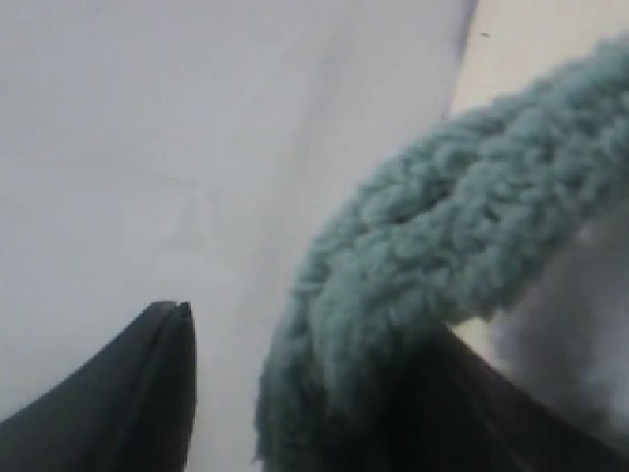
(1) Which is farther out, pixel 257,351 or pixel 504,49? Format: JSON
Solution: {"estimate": "pixel 504,49"}
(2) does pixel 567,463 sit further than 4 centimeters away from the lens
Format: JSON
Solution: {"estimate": true}
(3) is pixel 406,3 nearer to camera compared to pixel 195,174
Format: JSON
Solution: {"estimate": false}
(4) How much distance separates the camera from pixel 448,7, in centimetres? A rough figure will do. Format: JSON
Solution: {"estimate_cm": 61}
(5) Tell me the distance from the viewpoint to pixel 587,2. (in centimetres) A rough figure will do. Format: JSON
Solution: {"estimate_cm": 46}
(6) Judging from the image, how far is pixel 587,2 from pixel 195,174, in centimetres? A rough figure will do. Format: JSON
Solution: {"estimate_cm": 30}
